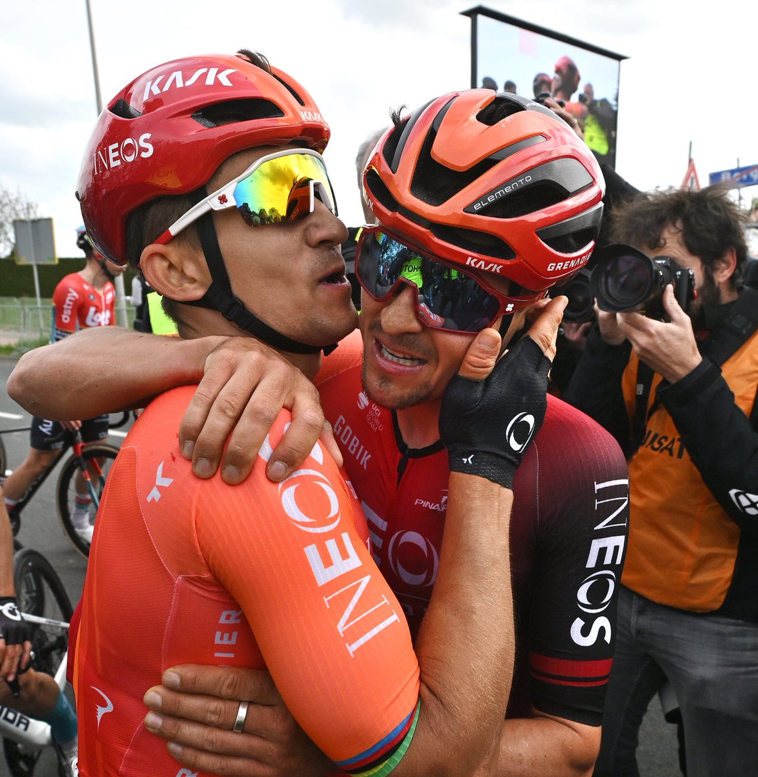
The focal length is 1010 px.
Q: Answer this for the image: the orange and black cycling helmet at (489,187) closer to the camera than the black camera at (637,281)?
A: Yep
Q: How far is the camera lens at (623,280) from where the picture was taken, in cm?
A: It's roughly 145.6 cm from the lens.
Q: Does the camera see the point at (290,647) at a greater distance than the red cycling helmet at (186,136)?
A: Nope
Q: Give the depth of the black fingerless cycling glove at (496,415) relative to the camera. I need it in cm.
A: Looks like 100.6 cm.
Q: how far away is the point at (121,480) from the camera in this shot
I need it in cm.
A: Roughly 96.4 cm.
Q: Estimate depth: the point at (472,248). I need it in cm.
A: Close to 104.1 cm.
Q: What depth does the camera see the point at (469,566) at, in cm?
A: The depth is 94.1 cm.
